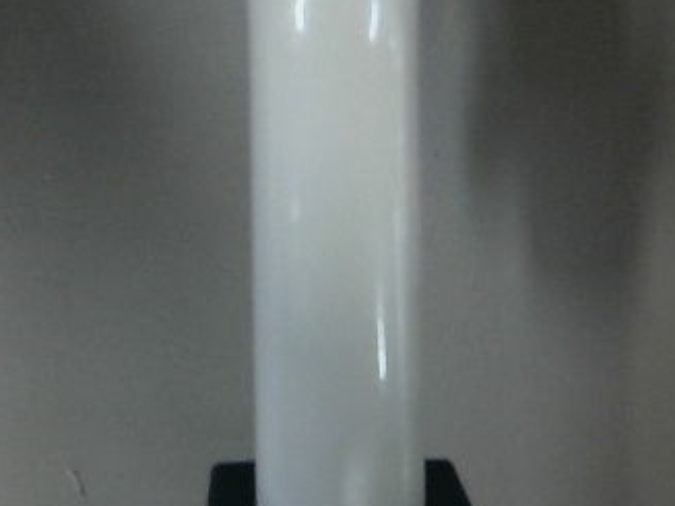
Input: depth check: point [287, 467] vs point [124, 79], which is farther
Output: Point [124, 79].
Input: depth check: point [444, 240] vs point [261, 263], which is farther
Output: Point [444, 240].
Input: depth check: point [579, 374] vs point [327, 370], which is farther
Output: Point [579, 374].
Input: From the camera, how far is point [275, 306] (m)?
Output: 0.134 meters.
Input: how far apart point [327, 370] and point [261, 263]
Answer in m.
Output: 0.017 meters.
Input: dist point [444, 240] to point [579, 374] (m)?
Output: 0.050 meters.
